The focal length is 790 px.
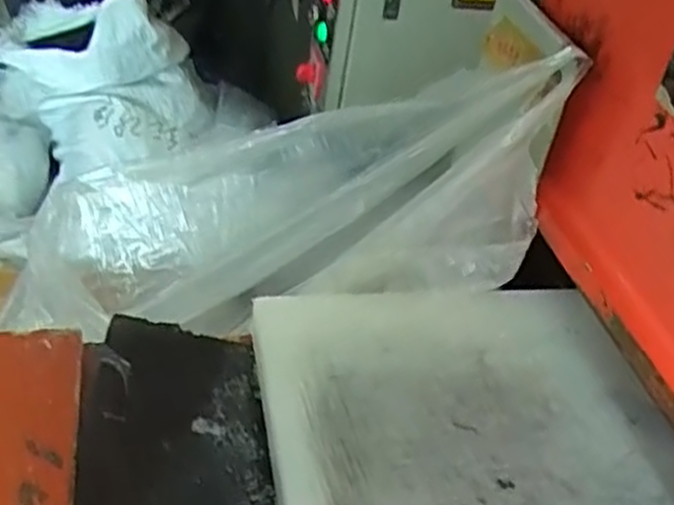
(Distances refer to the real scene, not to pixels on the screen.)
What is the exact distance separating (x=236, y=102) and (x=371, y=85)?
38.9 centimetres

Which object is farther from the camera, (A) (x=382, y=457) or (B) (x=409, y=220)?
(B) (x=409, y=220)

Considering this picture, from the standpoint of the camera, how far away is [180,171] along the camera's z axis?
80.9 centimetres

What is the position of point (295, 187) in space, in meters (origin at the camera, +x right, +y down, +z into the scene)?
(-0.045, -0.070, 0.858)

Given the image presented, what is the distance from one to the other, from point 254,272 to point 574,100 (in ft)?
1.115

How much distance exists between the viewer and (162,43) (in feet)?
4.292

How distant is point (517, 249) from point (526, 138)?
0.091 m

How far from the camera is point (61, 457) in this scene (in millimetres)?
527

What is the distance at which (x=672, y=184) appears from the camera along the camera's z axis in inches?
22.49

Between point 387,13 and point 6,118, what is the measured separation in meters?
0.640

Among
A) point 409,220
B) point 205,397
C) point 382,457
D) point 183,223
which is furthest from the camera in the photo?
point 183,223

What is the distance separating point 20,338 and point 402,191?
0.341 m

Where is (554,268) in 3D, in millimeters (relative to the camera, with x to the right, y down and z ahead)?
(199, 15, 717)

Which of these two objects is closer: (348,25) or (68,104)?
(348,25)

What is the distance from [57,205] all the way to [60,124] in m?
0.522

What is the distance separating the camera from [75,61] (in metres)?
1.196

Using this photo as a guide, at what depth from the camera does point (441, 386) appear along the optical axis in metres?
0.602

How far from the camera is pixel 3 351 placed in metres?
0.593

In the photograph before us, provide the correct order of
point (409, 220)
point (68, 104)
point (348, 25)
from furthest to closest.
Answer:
1. point (68, 104)
2. point (348, 25)
3. point (409, 220)

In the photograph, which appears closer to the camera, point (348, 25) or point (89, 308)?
point (89, 308)

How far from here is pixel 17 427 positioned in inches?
21.40

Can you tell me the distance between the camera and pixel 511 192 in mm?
648

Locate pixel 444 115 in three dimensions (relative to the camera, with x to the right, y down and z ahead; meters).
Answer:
(0.097, -0.123, 0.705)
